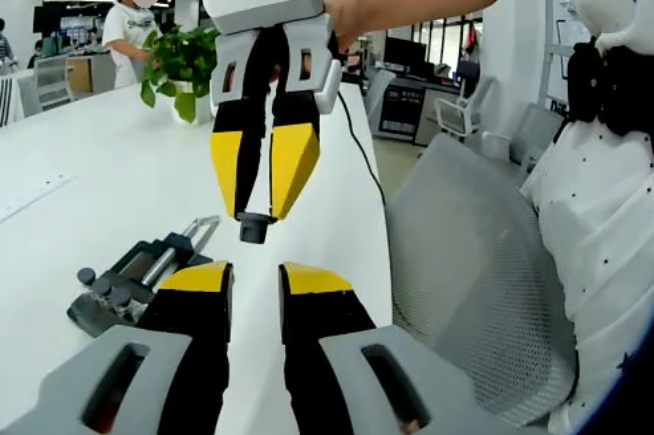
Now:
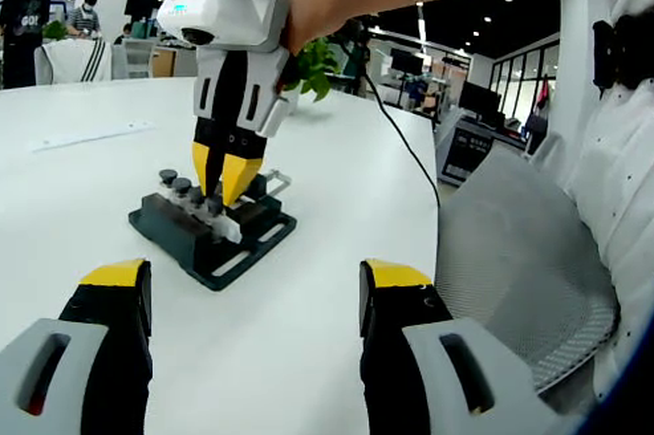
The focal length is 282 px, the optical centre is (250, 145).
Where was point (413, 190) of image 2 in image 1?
[357, 186]
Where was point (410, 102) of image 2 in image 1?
hidden
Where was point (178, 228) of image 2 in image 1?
hidden
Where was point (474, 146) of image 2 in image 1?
[406, 99]
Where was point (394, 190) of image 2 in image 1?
[333, 193]
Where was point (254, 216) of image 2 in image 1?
hidden
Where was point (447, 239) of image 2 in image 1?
[399, 243]
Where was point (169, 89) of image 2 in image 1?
[83, 115]
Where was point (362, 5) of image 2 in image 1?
moved
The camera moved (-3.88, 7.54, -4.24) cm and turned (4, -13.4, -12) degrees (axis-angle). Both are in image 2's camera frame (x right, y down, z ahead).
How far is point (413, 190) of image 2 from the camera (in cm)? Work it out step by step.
In image 1: (357, 186)
Lens distortion: too large to triangulate
Depth by eye ~ 48.8 cm
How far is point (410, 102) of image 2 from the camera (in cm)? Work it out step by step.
In image 1: hidden, so can't triangulate
Depth by eye ~ 405.7 cm
